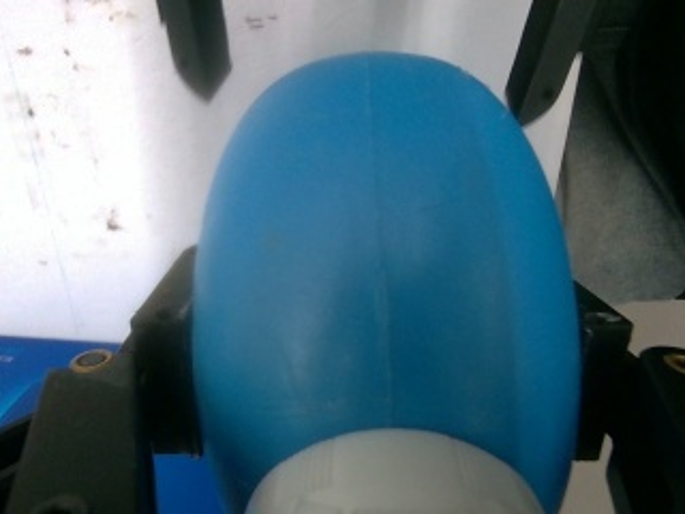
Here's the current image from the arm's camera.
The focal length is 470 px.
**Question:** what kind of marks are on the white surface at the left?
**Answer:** small dark specks and smudges

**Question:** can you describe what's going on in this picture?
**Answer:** a smooth, rounded blue object that looks like a plastic bottle sits between the black jaws of a gripper, with a pale rounded part at the bottom of the view. behind it there's a bright white surface, with a patch of darker blue at the lower left and a dark grey area at the right.

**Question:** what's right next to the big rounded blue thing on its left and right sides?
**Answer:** black gripper parts are next to it on both sides.

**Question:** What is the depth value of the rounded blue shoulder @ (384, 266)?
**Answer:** It's 6.7 centimeters away.

